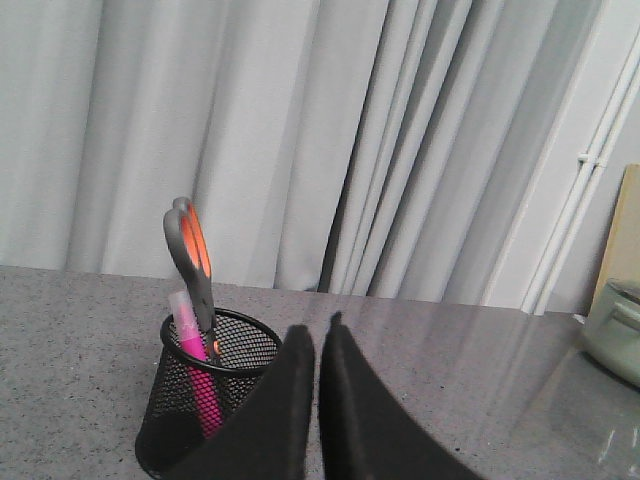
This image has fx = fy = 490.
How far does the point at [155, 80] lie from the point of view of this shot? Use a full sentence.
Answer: The distance between the lens and the point at [155, 80] is 54.6 cm.
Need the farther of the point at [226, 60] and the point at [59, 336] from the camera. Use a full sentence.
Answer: As for the point at [226, 60] and the point at [59, 336], the farther away is the point at [226, 60].
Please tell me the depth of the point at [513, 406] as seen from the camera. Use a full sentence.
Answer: The point at [513, 406] lies at roughly 60.4 cm from the camera.
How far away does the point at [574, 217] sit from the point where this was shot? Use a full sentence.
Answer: The z-distance from the camera to the point at [574, 217] is 103.3 cm.
